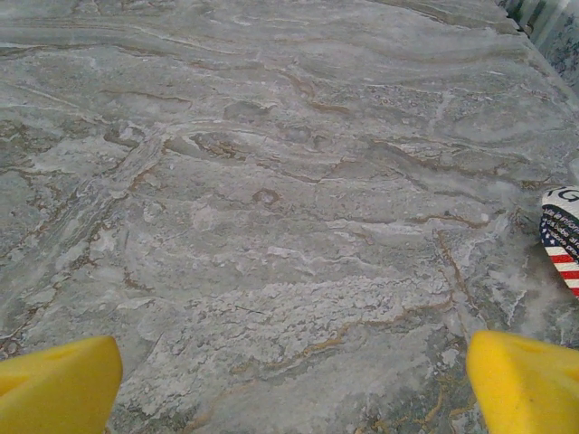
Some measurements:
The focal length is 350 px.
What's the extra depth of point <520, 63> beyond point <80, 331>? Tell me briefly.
by 0.142m
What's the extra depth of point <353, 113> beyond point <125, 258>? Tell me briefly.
by 0.073m
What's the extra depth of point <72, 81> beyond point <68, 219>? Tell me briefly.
by 0.070m
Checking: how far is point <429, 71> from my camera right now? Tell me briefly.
About 0.282m.
